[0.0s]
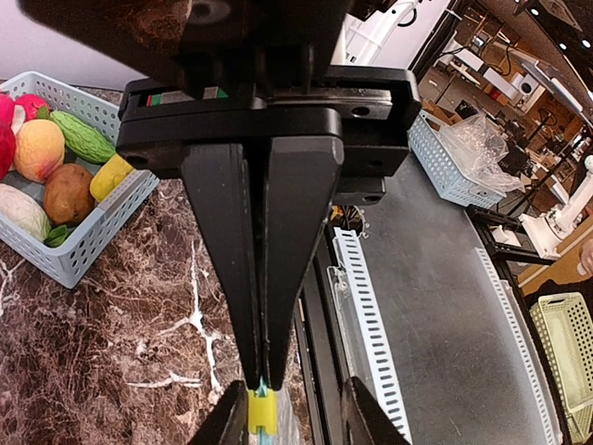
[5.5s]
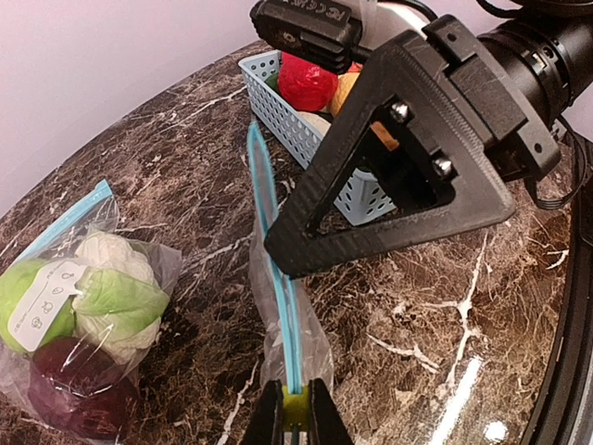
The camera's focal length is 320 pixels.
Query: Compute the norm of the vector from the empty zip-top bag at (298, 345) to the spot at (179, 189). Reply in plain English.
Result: About 32.2 cm, straight-line.
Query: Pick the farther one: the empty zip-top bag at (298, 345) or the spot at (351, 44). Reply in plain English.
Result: The spot at (351, 44) is the more distant one.
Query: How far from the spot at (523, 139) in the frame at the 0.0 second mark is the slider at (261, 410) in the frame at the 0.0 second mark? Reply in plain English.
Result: It's about 441.0 cm.
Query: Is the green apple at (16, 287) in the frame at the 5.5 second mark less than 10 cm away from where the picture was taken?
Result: no
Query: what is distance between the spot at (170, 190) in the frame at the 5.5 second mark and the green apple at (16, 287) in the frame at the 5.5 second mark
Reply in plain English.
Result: I get 22.8 cm.
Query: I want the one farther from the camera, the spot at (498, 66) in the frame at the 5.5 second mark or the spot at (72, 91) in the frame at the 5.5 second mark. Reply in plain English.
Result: That's the spot at (72, 91) in the frame at the 5.5 second mark.
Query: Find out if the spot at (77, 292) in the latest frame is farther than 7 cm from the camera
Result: yes
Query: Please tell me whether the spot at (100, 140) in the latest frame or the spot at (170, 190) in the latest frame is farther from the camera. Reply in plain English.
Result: The spot at (100, 140) in the latest frame is further.
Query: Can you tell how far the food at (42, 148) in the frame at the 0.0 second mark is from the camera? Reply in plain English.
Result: Roughly 28.4 cm.
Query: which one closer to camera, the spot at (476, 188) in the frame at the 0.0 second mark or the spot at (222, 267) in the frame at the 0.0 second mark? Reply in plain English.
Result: The spot at (222, 267) in the frame at the 0.0 second mark, I think.
